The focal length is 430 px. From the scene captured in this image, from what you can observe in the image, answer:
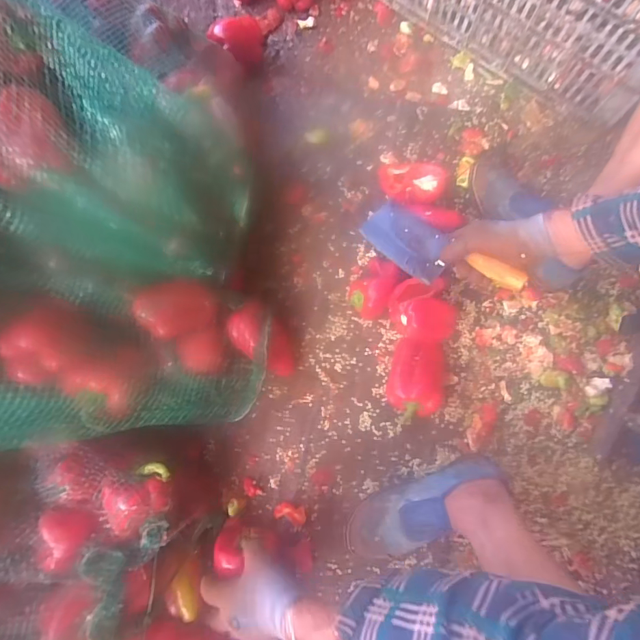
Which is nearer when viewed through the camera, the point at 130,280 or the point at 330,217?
the point at 130,280

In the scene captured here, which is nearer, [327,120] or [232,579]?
[232,579]

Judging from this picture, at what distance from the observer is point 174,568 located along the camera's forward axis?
545mm

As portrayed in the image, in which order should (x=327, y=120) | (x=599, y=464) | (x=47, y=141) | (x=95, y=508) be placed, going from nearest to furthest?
(x=47, y=141) < (x=95, y=508) < (x=599, y=464) < (x=327, y=120)

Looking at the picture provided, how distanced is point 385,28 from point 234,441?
30.22 inches

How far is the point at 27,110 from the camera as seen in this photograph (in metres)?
0.41

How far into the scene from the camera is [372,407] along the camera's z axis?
646 mm

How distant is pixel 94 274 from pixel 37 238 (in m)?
0.07

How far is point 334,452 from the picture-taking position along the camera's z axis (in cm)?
63.4

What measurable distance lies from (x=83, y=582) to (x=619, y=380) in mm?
767

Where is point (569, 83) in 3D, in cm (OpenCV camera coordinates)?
(40.5, -38.4, 69.2)

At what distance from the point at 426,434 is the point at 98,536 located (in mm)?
445

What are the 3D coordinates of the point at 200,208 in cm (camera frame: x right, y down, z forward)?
(-14.6, -13.6, 52.2)

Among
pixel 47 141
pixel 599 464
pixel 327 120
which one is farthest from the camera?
pixel 327 120

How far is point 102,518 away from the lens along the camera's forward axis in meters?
0.49

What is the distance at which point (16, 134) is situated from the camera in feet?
1.32

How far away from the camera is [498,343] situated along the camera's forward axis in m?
0.67

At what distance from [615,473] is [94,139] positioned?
32.39 inches

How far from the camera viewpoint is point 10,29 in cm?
41.7

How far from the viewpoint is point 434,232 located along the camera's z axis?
0.65 meters

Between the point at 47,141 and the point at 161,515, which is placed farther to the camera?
the point at 161,515

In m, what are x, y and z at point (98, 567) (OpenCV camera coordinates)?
(-0.247, 0.276, 0.476)

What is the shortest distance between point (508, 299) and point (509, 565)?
38.5 cm
